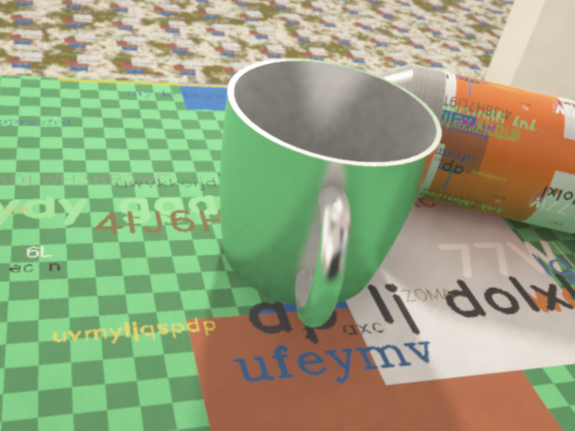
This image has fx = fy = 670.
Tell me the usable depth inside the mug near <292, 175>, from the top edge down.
2.8 in
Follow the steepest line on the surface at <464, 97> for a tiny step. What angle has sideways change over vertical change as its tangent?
65 deg
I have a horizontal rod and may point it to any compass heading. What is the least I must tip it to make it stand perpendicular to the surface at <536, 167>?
20 deg
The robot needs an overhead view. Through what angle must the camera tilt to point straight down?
54 deg
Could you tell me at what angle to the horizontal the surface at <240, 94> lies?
90 deg
